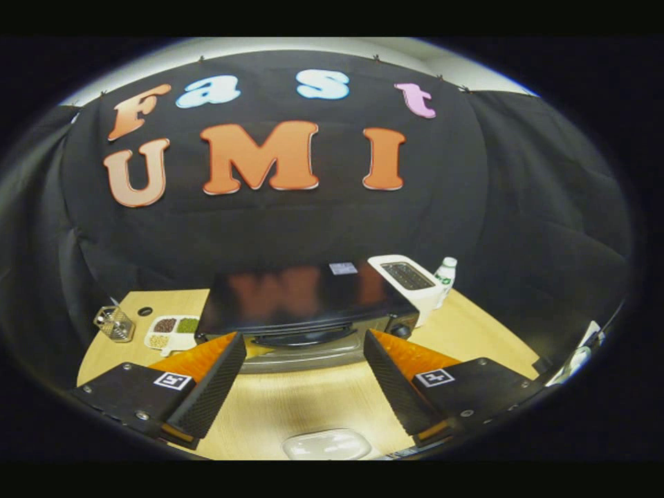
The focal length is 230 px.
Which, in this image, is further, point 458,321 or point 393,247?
point 393,247

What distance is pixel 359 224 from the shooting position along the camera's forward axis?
77.7cm

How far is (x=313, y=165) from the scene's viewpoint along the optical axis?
25.62 inches

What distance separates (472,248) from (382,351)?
1095 mm

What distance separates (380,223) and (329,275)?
0.397 m

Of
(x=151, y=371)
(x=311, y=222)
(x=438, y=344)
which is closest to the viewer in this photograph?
(x=151, y=371)

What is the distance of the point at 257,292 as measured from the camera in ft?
1.340

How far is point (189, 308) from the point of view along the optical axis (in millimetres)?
581

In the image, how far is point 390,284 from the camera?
442mm

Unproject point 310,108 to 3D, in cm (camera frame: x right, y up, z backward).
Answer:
(-4.8, 49.4, -56.6)

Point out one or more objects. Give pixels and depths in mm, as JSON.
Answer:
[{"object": "green label", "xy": [444, 275], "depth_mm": 575}, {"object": "curved dark handle", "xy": [305, 337], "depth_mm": 309}, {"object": "pale wooden table", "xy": [285, 409], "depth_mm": 307}, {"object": "knob", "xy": [402, 330], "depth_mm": 343}]

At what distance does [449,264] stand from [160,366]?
65.1 cm

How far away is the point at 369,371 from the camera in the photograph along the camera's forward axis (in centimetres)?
41.0

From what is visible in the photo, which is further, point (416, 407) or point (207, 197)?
point (207, 197)

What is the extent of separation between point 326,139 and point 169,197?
0.538m

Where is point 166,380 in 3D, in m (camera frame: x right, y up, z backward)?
(-0.068, -0.064, -0.060)

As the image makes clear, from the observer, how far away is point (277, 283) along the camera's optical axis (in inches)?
17.43

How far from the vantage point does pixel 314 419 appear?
0.288 metres
